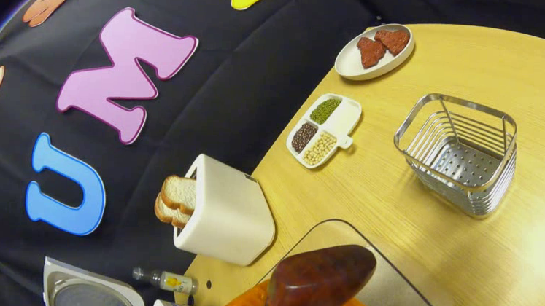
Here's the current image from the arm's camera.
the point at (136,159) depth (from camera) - 22.5 in
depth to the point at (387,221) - 9.9 in
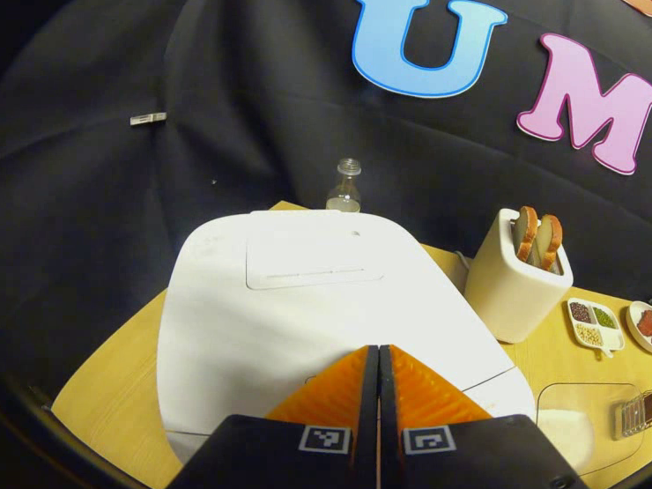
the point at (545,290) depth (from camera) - 11.1 in
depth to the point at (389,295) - 8.4 in
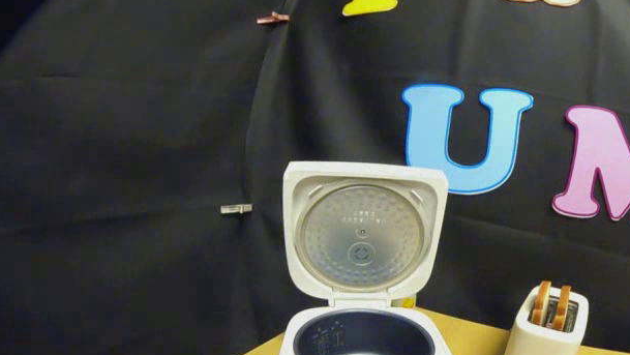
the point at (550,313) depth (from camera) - 16.1 in
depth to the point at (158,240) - 34.3 in
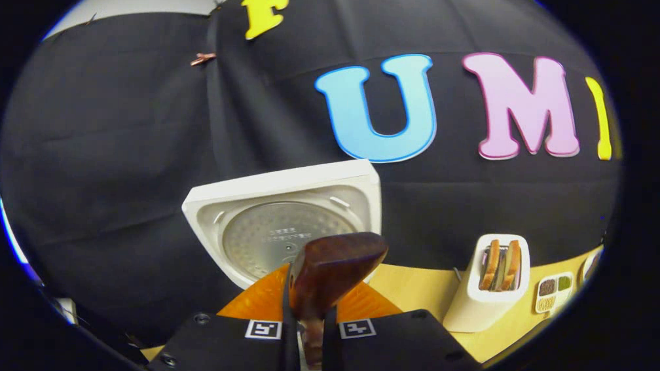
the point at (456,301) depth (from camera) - 13.6 in
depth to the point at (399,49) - 16.0 in
